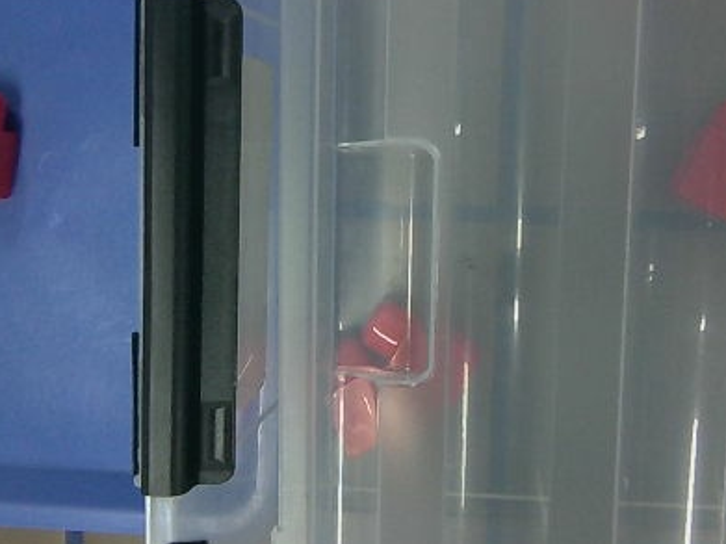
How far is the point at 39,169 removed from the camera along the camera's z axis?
0.481m

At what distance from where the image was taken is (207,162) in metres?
0.302

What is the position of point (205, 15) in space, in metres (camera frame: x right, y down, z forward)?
(-0.054, -0.088, 0.293)

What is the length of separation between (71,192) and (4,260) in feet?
0.182

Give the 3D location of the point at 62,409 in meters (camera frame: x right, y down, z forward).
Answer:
(-0.170, 0.078, 0.499)

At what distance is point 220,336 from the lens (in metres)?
0.311

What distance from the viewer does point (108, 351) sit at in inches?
19.33

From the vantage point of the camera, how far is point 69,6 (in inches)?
18.32

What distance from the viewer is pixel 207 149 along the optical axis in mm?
301

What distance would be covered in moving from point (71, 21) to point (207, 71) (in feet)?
0.688

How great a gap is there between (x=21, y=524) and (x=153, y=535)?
0.700ft

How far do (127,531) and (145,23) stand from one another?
0.998 feet

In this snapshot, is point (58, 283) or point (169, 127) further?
point (58, 283)

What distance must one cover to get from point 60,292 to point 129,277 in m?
0.041

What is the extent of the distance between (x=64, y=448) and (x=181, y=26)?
304mm

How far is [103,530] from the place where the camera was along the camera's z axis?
0.487 meters

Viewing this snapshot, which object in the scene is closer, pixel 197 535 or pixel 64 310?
pixel 197 535

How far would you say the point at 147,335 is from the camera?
306 millimetres

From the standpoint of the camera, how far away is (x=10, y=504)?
492 millimetres

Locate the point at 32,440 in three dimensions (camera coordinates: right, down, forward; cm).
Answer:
(-18.8, 9.6, 50.4)
